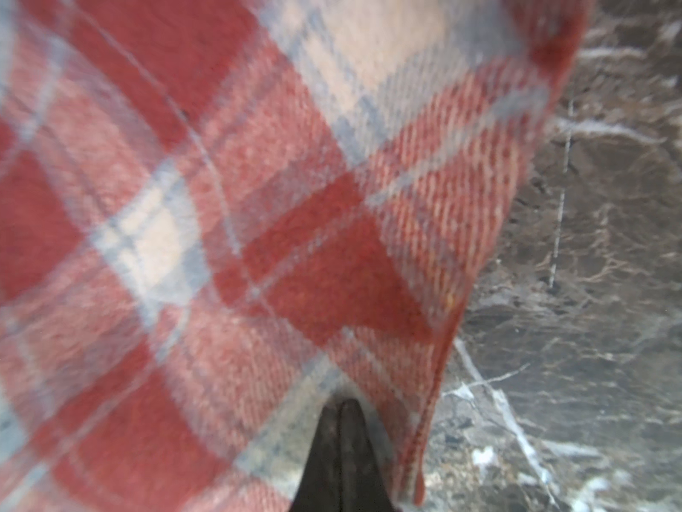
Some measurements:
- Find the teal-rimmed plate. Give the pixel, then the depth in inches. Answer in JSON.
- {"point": null, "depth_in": null}
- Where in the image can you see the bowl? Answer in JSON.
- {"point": null}
